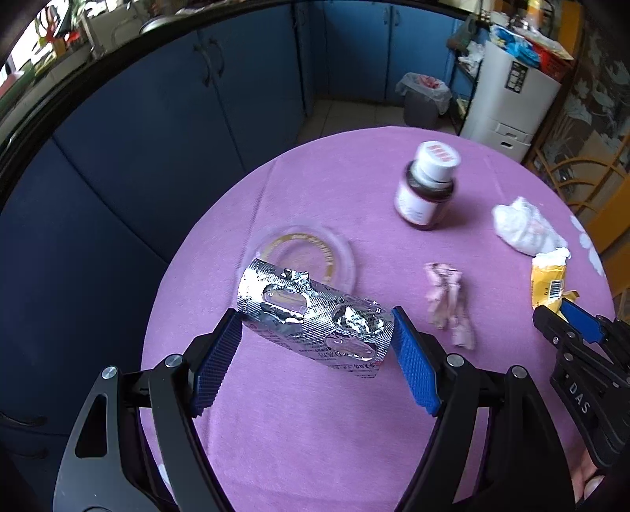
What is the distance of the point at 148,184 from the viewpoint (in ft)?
1.05

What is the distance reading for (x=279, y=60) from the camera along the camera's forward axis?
71.3 cm

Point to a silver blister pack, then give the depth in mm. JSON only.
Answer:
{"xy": [311, 315], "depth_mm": 102}

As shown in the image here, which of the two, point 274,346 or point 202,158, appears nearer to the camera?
point 274,346

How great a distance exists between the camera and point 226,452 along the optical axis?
12.1 cm

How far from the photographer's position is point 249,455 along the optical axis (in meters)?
0.12

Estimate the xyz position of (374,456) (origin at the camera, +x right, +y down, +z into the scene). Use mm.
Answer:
(40, 135, 115)

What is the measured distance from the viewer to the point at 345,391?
0.461 ft

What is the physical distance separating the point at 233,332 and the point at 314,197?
0.498 ft

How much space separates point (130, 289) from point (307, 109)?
1266 millimetres

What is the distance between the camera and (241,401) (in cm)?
14.1

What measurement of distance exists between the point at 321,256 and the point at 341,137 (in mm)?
160

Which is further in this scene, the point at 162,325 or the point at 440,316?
the point at 162,325

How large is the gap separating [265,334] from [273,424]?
2.97 inches

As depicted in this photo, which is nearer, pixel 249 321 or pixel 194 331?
pixel 249 321

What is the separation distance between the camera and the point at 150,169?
31.9 cm

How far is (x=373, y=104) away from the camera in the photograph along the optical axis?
1353 mm

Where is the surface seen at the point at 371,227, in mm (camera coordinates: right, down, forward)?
(48, -22, 199)
